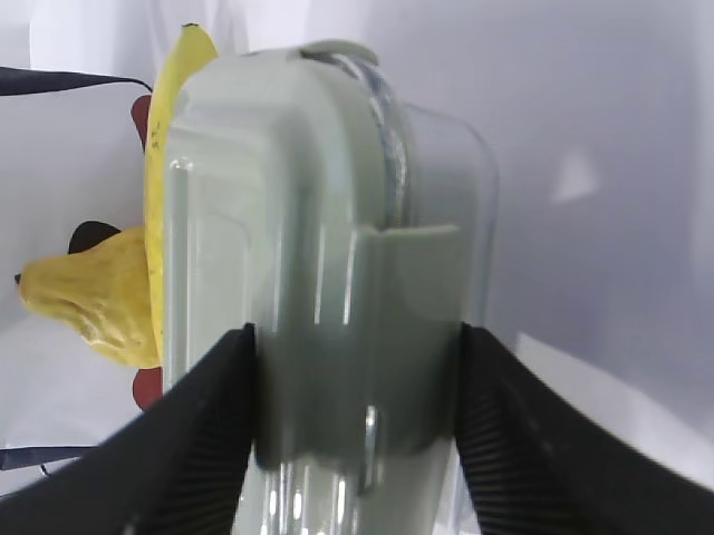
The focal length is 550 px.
Operator: Tell me if the lunch box at [336, 280] is nearer to the camera than 40 millimeters.
1) No
2) Yes
Robot: 1
Operator: distance from camera to the surface at [259, 38]?
1) 355 millimeters
2) 242 millimeters
Robot: 2
Operator: Given the surface at [242, 20] and the surface at [630, 194], return the one farther from the camera.
1) the surface at [630, 194]
2) the surface at [242, 20]
Robot: 2
Operator: Estimate the distance between the camera and the surface at [95, 391].
1) 167 millimeters
2) 329 millimeters
Robot: 2
Operator: Depth of the surface at [595, 97] from the viewer?
1) 207 millimeters
2) 116 millimeters
Robot: 2
Operator: Find the distance between the surface at [447, 377] and the camera.
1) 207 millimeters
2) 108 millimeters
Robot: 2
Operator: Please tell me the depth of the surface at [220, 278] as seen from the camera.
1) 237 millimeters
2) 765 millimeters
3) 132 millimeters
4) 426 millimeters
Robot: 3
